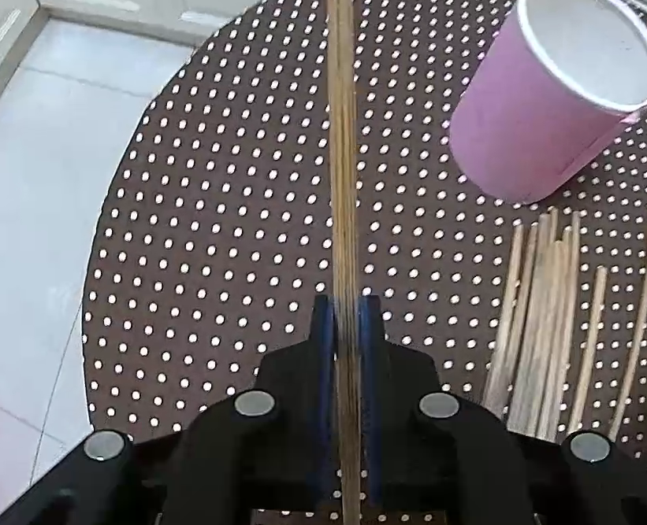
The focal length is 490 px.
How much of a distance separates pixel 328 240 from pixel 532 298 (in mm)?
115

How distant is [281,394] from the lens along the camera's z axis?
0.286 ft

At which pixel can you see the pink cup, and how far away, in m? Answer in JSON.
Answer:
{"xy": [561, 90], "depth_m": 0.169}

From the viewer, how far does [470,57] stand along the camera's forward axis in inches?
11.40

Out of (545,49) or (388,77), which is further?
(388,77)

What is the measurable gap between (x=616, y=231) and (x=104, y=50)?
1.186 meters

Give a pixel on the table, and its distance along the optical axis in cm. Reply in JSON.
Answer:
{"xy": [202, 256], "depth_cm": 24.6}

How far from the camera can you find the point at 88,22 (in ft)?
3.428

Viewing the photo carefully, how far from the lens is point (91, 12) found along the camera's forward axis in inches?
38.15

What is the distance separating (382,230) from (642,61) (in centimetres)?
16.2

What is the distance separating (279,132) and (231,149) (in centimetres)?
2.9

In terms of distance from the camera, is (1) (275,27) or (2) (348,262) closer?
(2) (348,262)

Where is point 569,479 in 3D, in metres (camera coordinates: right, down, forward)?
(0.036, 0.034, 0.061)

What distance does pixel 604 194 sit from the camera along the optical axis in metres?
0.271

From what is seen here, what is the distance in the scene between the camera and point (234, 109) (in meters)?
0.269

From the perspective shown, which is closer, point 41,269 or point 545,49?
point 545,49

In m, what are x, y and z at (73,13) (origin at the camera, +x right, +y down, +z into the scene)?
(-0.656, -0.611, 1.011)

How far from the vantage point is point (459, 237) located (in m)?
0.259

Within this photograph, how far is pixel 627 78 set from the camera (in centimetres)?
19.3
